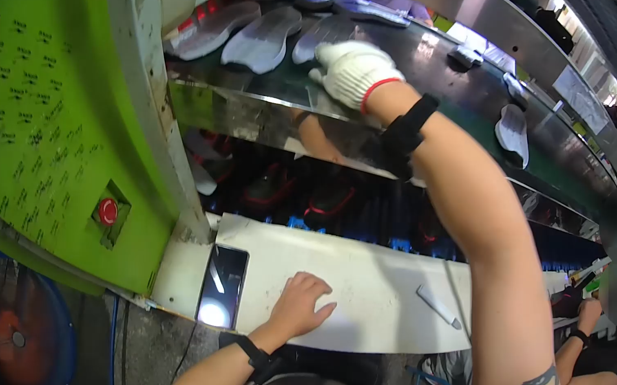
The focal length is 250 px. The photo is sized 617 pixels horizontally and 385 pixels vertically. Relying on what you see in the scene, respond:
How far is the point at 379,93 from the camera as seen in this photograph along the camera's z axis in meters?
0.25

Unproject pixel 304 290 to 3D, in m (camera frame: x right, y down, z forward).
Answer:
(-0.008, 0.179, 0.435)

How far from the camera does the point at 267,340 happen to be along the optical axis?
36.5 centimetres

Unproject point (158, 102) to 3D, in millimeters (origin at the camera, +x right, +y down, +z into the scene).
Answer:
(-139, -80, 190)

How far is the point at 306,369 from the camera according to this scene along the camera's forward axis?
0.54 metres

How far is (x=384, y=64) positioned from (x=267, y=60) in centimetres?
18.4

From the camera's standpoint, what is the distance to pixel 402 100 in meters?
0.24

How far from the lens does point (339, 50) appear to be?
0.884 ft

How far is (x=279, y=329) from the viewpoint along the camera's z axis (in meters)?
0.39

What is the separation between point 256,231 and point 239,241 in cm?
4.4

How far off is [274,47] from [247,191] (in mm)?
322

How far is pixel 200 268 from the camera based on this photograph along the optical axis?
1.504ft

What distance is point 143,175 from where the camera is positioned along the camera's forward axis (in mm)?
358

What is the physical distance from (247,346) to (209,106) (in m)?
0.43

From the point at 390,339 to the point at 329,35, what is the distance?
66.7 centimetres

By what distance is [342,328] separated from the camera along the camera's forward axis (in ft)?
1.51

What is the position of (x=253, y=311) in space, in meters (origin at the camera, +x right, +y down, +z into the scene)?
(-0.108, 0.234, 0.443)
